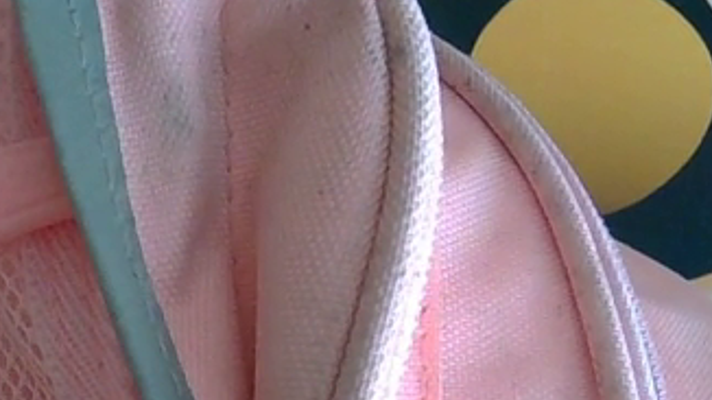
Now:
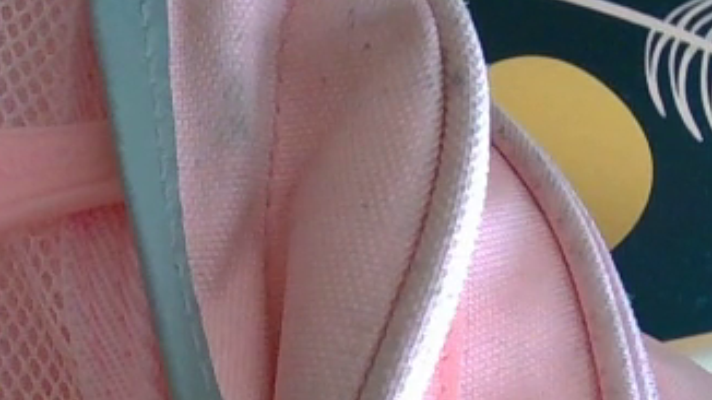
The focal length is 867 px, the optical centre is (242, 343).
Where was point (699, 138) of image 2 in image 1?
out of view
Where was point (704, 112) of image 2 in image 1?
out of view
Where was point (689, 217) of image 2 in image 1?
out of view
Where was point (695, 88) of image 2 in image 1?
out of view
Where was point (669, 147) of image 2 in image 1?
out of view
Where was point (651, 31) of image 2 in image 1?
out of view
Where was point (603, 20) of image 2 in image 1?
out of view
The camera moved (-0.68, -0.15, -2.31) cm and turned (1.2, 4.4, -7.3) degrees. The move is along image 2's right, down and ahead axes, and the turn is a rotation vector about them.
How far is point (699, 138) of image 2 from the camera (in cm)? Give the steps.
Same point in image 1: out of view, so can't triangulate
Estimated depth: about 63.2 cm
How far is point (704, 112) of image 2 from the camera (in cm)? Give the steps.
Same point in image 1: out of view, so can't triangulate
Estimated depth: about 62.7 cm
